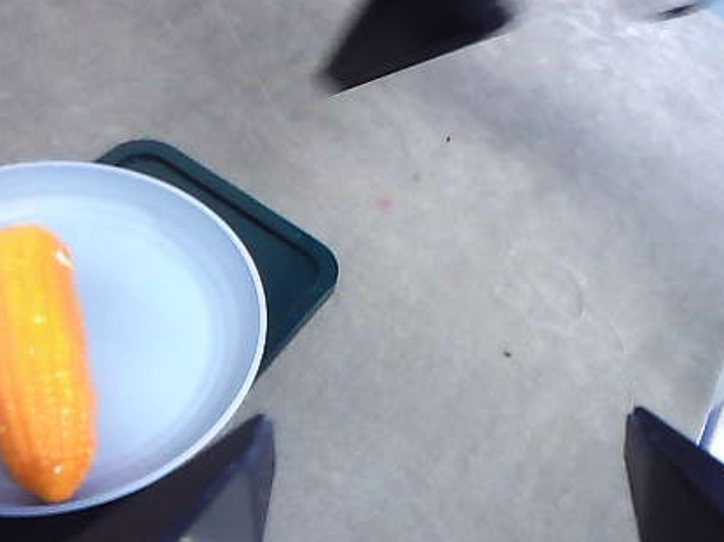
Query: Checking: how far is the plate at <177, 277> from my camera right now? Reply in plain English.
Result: It's roughly 474 mm from the lens.
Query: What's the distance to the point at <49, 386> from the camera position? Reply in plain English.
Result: 389 mm or so.
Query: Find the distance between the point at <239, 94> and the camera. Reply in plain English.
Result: Its depth is about 584 mm.
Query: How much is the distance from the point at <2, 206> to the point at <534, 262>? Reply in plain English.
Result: Around 329 mm, point to point.
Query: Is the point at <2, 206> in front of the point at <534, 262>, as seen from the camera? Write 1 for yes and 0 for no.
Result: 1
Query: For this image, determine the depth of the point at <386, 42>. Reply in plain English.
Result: It's 307 mm away.
